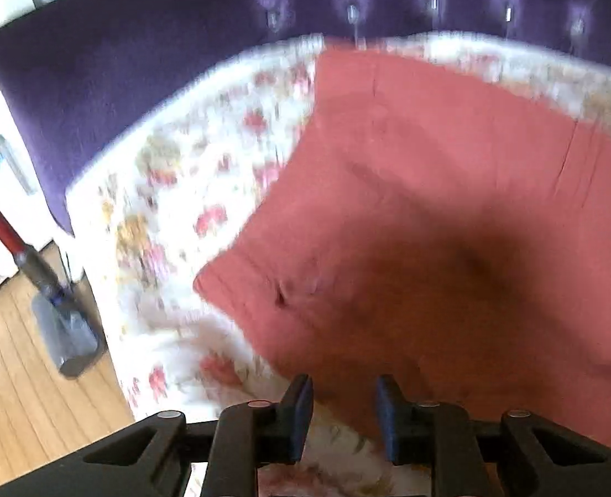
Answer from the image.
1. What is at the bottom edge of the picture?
It is a pair of black gripper jaws.
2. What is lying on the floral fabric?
A plain reddish cloth is lying on the floral fabric.
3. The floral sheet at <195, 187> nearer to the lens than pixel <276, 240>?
no
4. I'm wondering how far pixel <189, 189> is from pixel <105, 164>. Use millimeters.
About 139 mm.
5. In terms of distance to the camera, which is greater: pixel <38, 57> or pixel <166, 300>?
Pixel <38, 57>, it's more distant.
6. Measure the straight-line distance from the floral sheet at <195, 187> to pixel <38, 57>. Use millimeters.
Straight line: 272 mm.
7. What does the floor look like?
The floor is light brown with a wood-plank look.
